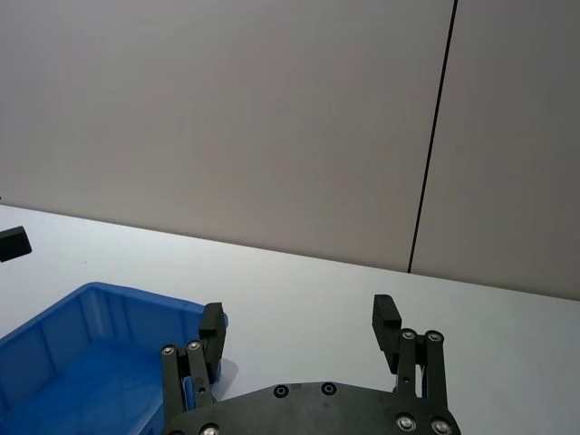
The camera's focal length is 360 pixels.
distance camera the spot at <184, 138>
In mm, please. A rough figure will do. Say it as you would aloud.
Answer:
Six hundred seven millimetres
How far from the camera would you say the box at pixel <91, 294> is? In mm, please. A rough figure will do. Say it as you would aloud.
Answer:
Three hundred ninety-six millimetres
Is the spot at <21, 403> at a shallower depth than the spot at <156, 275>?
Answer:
Yep
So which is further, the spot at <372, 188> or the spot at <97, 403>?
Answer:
The spot at <372, 188>
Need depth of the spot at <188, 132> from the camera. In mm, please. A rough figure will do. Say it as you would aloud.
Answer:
Six hundred one millimetres
